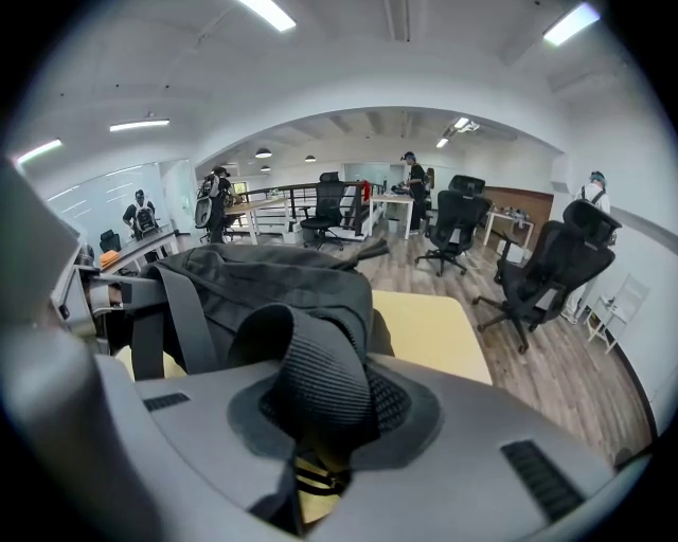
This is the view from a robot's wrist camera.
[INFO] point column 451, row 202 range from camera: 1.26 meters
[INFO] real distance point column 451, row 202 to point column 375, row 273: 1.09 meters
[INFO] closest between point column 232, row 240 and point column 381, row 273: point column 381, row 273
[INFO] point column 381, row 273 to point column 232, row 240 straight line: 3.35 meters
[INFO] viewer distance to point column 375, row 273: 1.82 meters
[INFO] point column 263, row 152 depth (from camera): 3.96 meters
